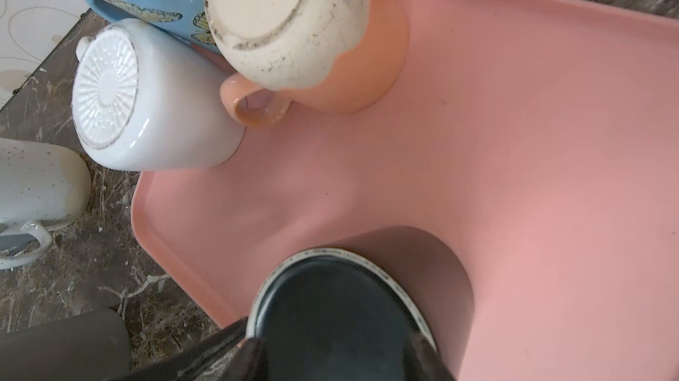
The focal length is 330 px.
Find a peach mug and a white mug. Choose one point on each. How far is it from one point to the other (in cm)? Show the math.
Peach mug: pixel (308, 22), depth ≈ 14.2 cm
White mug: pixel (15, 186), depth ≈ 30.4 cm
Gap across the image ≈ 29.3 cm
Depth gap = 30.4 - 14.2 = 16.2 cm
Total distance = sqrt(gap across the image^2 + depth gap^2) = sqrt(29.3^2 + 16.2^2) = 33.5 cm
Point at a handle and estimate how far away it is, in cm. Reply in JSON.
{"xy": [278, 106], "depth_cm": 24.1}
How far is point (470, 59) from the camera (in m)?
0.195
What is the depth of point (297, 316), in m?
0.129
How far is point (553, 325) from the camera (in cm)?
16.8
